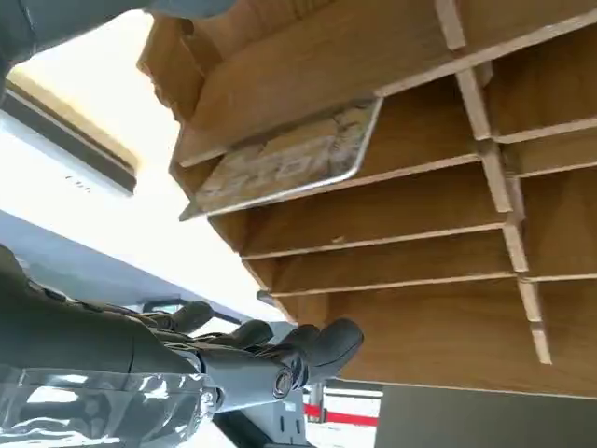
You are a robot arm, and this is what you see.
From where the picture was taken, pixel (266, 188) is about 98 mm away.
As the crow flies, pixel (266, 188) to pixel (461, 35) is 57 mm.
Pixel (55, 78) and pixel (218, 268) are 297 mm apart.
From the lens, pixel (507, 83) is about 117 mm away.
In this image, the depth of pixel (231, 169) is roughly 121 mm.
